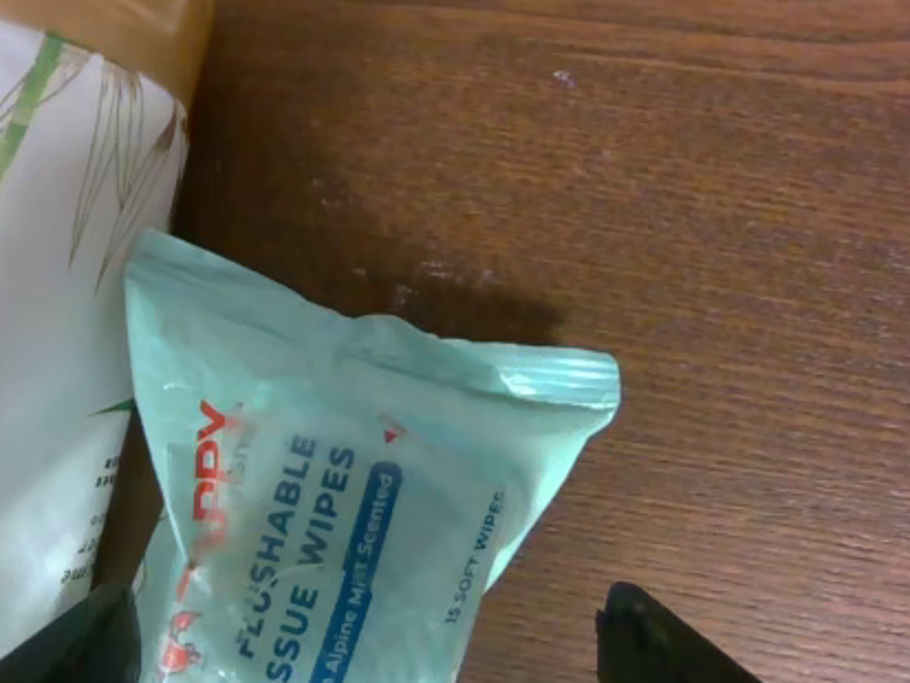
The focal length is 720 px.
- For pointing straight at the green wipes packet, is the needed shift up or down in the camera frame?
- up
- For pointing straight at the white tan-capped plastic tube, is the needed shift up or down in the camera frame?
- up
- What distance separates the white tan-capped plastic tube from the camera?
- 103 millimeters
- Which side of the fingers is the white tan-capped plastic tube on, and how far over?
- left: 48 millimeters
- With 7 millimeters more along my pointing direction, would I still be short of the green wipes packet?
- yes
